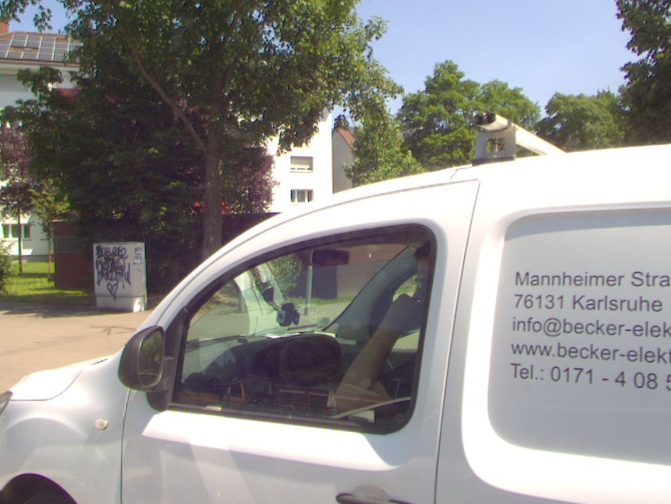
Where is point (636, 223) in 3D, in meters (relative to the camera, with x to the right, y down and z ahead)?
(0.71, -0.06, 1.67)

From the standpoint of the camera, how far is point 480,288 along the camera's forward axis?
1688 millimetres

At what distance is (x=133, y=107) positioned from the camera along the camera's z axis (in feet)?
50.7

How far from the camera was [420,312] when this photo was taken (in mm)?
2098

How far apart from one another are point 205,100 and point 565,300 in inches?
595

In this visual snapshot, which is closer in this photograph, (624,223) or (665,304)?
(665,304)

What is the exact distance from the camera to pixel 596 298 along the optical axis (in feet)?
5.15

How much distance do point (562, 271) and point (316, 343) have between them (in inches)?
83.5

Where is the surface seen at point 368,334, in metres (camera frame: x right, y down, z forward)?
(0.17, 0.40, 3.57)

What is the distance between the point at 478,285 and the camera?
1731 millimetres

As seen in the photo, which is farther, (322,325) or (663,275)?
(322,325)

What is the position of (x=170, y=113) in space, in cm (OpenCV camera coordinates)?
(-399, -322, 1680)

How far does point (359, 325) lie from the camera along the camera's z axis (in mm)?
3597

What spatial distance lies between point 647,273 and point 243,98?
14969 millimetres

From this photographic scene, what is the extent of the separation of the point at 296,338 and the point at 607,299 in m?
2.11

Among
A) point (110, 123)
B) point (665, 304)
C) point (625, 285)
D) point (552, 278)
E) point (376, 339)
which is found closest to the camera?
point (665, 304)

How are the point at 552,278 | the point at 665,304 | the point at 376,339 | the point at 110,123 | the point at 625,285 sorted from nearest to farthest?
the point at 665,304
the point at 625,285
the point at 552,278
the point at 376,339
the point at 110,123

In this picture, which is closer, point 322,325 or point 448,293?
point 448,293

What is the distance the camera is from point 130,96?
17.0m

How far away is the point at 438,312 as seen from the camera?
6.78 feet

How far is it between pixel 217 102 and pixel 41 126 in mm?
4492

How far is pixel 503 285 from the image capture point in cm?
172

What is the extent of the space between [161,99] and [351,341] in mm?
13979
